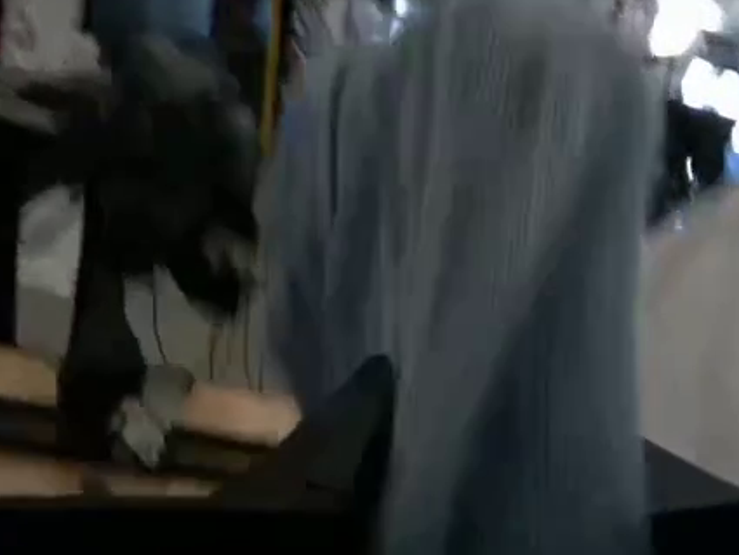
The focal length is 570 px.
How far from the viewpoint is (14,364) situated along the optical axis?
0.762m

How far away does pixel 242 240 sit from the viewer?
0.352 metres

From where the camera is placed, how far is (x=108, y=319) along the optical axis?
1.990ft

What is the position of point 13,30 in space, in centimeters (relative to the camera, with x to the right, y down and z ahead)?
(-111.9, -77.6, 180.9)

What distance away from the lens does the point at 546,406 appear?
0.062m

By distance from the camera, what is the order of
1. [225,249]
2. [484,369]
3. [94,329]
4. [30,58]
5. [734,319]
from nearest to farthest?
[484,369]
[734,319]
[225,249]
[94,329]
[30,58]

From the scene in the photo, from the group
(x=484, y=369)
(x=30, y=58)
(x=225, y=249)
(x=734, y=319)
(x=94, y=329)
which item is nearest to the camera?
(x=484, y=369)

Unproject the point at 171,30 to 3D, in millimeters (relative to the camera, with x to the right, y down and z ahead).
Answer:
(-357, -446, 1030)

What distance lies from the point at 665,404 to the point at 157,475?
580 mm

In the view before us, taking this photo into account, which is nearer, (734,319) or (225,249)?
(734,319)

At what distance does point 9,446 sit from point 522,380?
2.455 feet

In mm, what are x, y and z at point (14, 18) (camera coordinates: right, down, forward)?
(-1109, -812, 1801)

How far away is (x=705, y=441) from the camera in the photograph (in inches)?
10.87

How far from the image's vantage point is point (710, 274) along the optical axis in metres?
0.281

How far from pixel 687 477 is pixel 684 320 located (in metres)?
0.262

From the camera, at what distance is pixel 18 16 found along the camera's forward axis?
5.908ft

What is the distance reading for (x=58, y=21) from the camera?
6.601ft

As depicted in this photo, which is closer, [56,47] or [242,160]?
[242,160]

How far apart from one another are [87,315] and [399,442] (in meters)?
0.609

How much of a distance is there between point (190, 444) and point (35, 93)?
631mm

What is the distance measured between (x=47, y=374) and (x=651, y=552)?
84.5 cm

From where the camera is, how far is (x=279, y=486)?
0.058m

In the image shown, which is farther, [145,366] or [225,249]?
[145,366]
